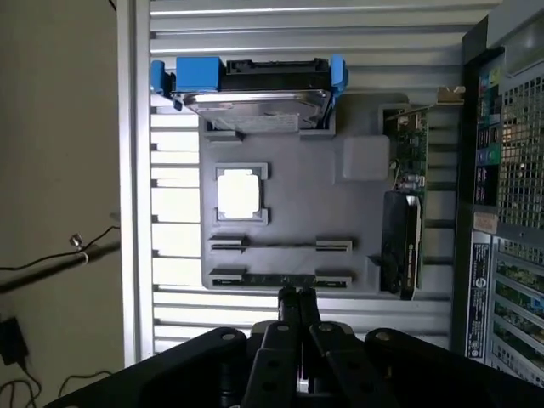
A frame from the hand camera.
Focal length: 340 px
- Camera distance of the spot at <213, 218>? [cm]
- approximately 34.9 cm
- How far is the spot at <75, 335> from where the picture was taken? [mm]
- approximately 1316 mm
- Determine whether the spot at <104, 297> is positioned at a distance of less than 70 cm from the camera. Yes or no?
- no
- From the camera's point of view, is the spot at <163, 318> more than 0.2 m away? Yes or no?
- yes
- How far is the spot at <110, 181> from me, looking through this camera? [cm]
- approximately 125.4 cm
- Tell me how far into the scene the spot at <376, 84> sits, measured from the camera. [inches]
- approximately 13.5 in
